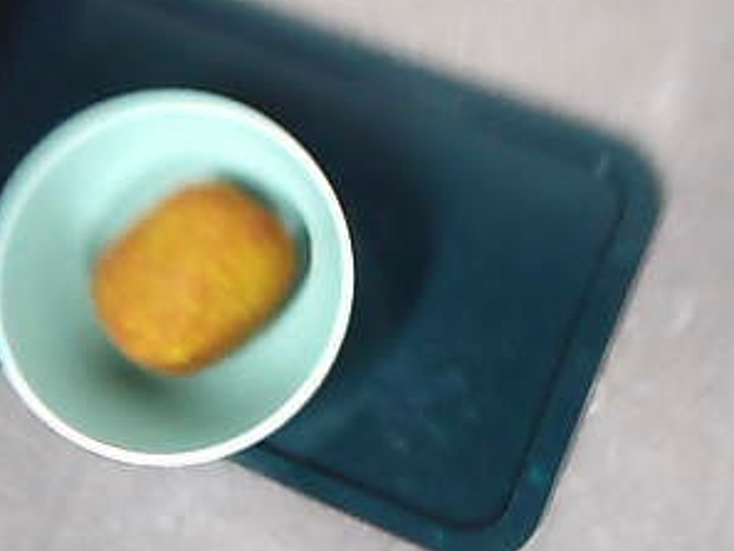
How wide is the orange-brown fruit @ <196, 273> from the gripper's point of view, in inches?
I'd put it at 2.8 inches.
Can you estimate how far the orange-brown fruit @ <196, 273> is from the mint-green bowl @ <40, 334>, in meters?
About 0.057 meters.
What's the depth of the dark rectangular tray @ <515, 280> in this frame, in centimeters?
Around 40.5 centimeters.
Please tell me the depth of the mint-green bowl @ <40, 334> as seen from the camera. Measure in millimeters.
Depth: 375 millimeters.
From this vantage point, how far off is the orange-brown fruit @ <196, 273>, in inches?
Approximately 14.6 inches.
